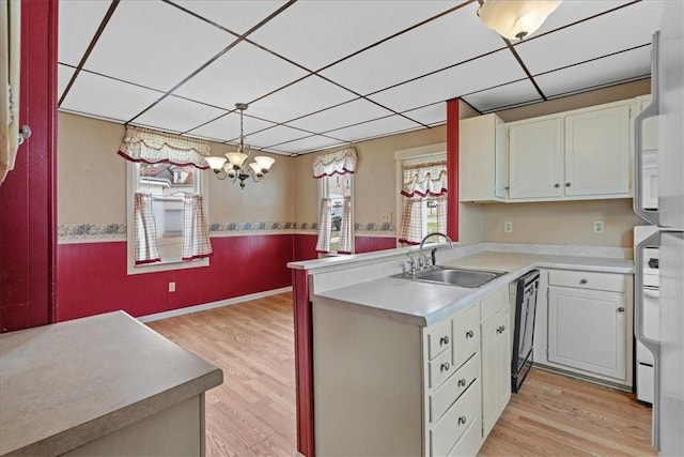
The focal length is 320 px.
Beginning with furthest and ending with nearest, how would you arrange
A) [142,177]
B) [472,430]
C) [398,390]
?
[142,177]
[472,430]
[398,390]

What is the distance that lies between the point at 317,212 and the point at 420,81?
2924mm

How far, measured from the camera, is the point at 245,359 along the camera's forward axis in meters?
2.86

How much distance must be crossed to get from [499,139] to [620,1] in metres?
1.32

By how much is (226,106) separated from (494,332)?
2946 mm

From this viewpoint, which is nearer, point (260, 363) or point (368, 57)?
point (368, 57)

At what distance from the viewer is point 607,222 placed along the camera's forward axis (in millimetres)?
2842

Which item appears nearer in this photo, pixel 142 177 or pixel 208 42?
pixel 208 42

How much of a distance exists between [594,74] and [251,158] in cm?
412

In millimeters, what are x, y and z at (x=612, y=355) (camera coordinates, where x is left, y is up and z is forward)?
(-1937, -909, 2320)

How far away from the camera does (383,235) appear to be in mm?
4453

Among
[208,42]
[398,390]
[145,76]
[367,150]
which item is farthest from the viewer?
[367,150]

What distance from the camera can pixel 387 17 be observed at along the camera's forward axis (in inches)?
70.6

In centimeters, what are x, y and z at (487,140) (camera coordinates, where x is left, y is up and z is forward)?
(-130, 78, 289)

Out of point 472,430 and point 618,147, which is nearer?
point 472,430

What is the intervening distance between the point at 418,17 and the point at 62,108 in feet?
11.4

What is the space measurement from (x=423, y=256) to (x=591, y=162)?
5.43ft

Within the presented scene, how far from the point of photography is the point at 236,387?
2377mm

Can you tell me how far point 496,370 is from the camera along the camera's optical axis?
1.89 m

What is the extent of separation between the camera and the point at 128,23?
182 centimetres

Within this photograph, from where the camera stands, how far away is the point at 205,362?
71 cm

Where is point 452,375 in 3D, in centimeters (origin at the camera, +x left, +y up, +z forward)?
(-49, -65, 144)

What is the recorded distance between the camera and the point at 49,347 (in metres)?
0.81
